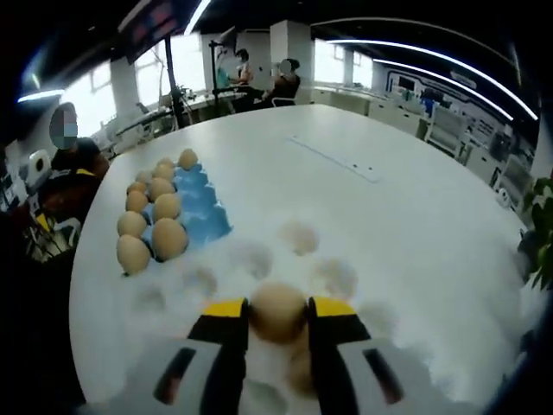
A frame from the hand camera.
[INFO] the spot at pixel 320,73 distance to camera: 4152 millimeters
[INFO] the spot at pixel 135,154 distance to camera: 509 millimeters
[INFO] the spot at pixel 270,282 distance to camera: 136 millimeters
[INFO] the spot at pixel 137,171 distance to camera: 383 millimeters
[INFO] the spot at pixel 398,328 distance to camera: 97 millimeters
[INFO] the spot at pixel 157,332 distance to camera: 98 millimeters
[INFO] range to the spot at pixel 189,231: 180 millimeters
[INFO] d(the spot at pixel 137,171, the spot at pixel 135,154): 233 millimeters
